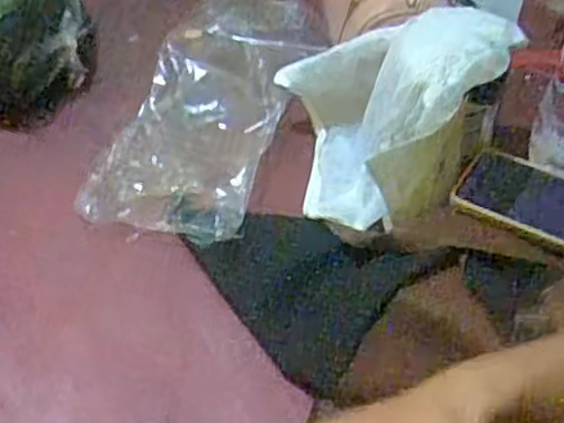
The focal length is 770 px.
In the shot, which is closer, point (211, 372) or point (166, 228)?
point (211, 372)

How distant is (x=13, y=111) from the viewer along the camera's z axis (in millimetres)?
859

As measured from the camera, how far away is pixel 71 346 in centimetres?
70.2

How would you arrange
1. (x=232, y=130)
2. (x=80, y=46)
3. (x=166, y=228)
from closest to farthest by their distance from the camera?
(x=166, y=228) < (x=232, y=130) < (x=80, y=46)

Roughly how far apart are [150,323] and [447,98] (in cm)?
33.0

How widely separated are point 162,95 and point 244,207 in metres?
0.212

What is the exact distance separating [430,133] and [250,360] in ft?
0.819

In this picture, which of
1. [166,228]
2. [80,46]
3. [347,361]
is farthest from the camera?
[80,46]

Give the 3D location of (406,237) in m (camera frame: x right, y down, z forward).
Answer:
(0.108, 0.022, 0.674)

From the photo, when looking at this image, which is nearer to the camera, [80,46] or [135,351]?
[135,351]

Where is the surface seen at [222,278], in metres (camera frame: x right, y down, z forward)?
(-0.055, 0.061, 0.712)

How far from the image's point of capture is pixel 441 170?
2.244ft

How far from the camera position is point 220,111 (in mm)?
859

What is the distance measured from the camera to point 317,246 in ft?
2.299

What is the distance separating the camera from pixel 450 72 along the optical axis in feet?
2.179

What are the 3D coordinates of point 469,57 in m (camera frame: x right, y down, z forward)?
(0.163, -0.134, 0.667)

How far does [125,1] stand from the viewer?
98.4 cm

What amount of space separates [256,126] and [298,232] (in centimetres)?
16.1

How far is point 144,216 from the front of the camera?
0.762m

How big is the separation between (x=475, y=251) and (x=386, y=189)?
0.319ft

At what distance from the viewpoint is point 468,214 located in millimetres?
671

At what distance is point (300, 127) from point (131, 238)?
234 millimetres
